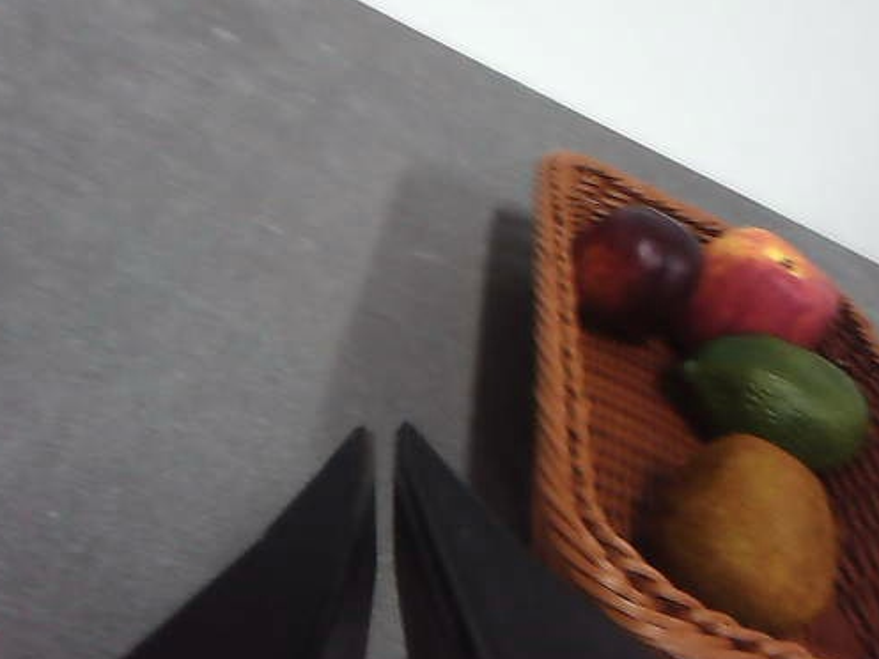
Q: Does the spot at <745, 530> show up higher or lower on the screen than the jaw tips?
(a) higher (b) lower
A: (b) lower
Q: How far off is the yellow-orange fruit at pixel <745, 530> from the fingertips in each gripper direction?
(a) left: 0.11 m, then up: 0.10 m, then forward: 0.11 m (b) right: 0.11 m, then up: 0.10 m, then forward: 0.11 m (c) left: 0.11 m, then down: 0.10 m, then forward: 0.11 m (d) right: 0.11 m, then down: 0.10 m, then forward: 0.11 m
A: (d) right: 0.11 m, then down: 0.10 m, then forward: 0.11 m
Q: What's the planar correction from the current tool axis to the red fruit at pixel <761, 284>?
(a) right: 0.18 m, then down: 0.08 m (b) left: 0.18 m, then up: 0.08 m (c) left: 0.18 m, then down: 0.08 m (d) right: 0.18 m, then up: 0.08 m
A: (a) right: 0.18 m, then down: 0.08 m
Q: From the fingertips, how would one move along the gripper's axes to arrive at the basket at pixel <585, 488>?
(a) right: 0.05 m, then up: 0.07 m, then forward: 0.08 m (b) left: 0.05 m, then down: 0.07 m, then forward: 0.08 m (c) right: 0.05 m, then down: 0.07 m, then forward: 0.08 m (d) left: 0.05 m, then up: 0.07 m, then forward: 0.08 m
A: (c) right: 0.05 m, then down: 0.07 m, then forward: 0.08 m
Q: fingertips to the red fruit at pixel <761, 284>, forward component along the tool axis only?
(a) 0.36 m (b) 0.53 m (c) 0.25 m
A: (c) 0.25 m
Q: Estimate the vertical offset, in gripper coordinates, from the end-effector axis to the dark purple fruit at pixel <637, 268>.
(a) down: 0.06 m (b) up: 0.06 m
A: (a) down: 0.06 m
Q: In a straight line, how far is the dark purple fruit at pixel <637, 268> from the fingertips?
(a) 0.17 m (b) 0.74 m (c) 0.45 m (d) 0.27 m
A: (d) 0.27 m
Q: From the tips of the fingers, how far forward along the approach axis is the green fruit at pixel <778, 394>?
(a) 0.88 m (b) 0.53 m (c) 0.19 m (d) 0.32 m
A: (c) 0.19 m
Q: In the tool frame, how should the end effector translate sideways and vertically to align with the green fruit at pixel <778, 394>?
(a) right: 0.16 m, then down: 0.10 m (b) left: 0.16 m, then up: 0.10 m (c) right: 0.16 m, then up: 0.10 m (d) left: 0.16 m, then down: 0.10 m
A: (a) right: 0.16 m, then down: 0.10 m
